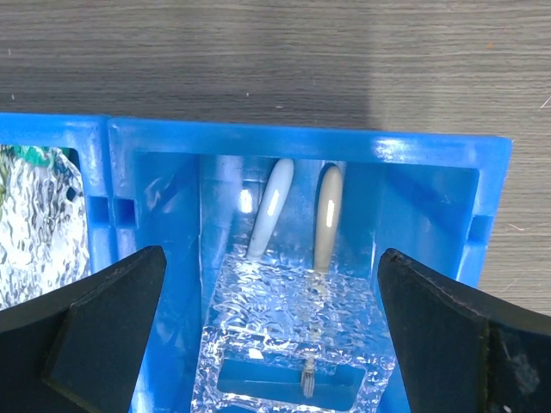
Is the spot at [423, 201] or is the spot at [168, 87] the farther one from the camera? The spot at [168, 87].
